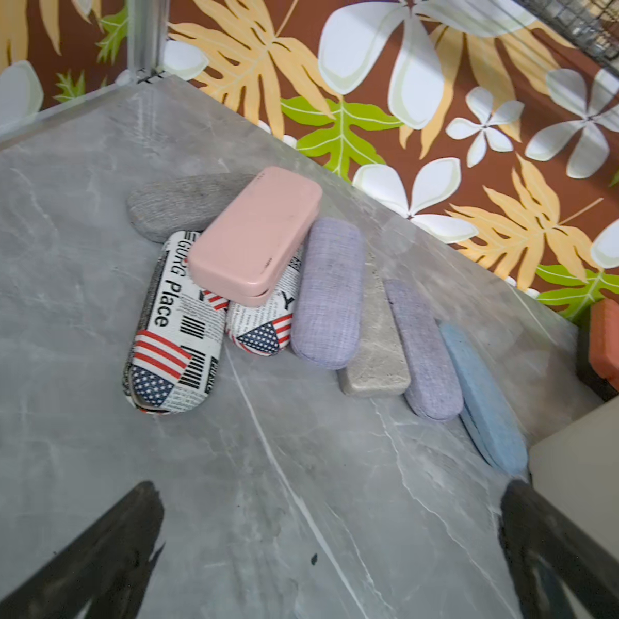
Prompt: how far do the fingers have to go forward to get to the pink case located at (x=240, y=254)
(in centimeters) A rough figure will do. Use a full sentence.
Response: The approach depth from the fingertips to the pink case located at (x=240, y=254) is about 21 cm.

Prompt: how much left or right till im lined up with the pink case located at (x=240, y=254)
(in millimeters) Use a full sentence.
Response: To line the gripper up with the pink case located at (x=240, y=254), it needs to move 72 mm left.

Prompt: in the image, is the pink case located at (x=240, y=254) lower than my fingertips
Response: No.

